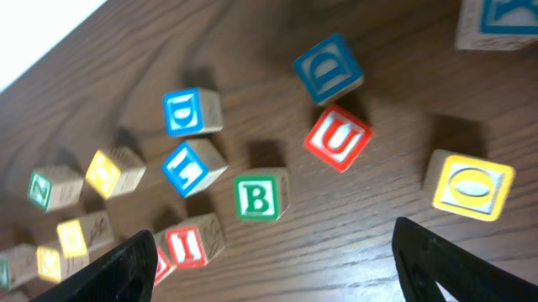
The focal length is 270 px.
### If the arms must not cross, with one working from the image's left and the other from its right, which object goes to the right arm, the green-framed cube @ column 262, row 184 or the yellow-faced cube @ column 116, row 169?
the green-framed cube

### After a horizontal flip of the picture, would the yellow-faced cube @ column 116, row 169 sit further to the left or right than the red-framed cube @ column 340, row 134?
right

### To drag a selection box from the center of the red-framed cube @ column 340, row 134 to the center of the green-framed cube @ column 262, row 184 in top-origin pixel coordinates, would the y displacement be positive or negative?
positive

